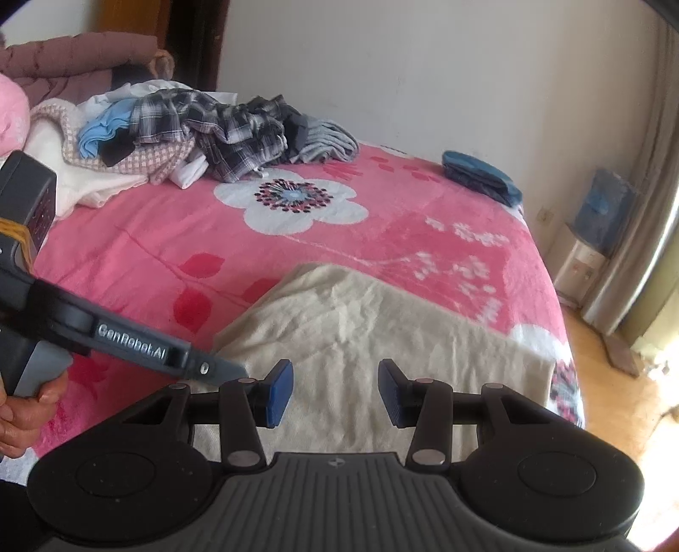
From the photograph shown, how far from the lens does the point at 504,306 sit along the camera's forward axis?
1.177 feet

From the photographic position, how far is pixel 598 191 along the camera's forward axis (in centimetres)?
109.1

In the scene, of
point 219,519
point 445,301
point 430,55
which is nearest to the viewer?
point 219,519

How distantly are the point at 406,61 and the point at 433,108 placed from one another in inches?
11.30

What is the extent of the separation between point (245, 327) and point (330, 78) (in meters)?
1.709

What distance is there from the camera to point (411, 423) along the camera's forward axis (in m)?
0.097

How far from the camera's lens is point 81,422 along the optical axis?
17.0 cm

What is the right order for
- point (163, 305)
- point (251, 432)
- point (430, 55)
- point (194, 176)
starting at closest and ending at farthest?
point (251, 432), point (163, 305), point (194, 176), point (430, 55)

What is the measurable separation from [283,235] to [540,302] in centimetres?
37.2

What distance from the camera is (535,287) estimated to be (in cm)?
41.5

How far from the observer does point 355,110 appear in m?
1.521

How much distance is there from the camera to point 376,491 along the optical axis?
0.159 ft

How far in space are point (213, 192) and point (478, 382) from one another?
44.4 cm

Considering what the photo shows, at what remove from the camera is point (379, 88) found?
1.408m

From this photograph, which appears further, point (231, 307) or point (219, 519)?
point (231, 307)

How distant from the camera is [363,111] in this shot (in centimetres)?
150.9

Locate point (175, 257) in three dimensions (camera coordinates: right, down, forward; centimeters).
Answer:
(-18.4, -3.9, 33.0)

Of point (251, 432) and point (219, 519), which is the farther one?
point (251, 432)

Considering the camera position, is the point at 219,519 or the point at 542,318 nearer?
the point at 219,519

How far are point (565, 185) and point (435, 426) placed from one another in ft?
5.926

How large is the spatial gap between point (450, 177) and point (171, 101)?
26.82 inches

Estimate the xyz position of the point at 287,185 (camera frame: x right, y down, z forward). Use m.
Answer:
(-0.086, -0.187, 0.533)

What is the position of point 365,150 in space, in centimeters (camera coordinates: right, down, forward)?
(8.2, -40.3, 84.1)
